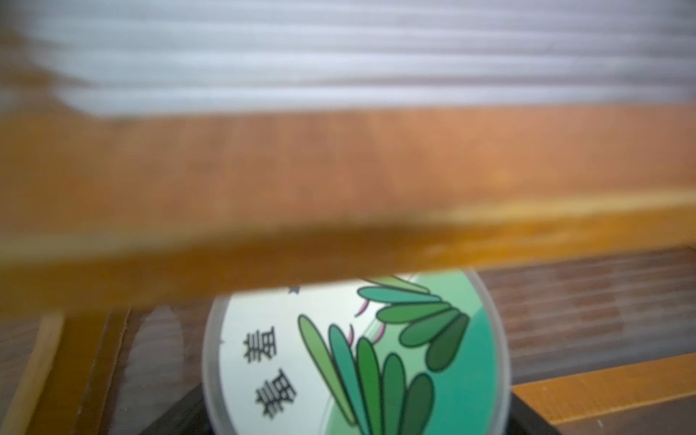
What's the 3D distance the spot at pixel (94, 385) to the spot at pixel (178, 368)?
3.8 cm
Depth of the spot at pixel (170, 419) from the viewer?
6.9 cm
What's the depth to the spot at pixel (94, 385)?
13.0 cm
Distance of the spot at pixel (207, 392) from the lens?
6.3 cm
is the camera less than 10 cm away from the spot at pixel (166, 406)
no
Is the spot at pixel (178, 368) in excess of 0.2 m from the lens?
no
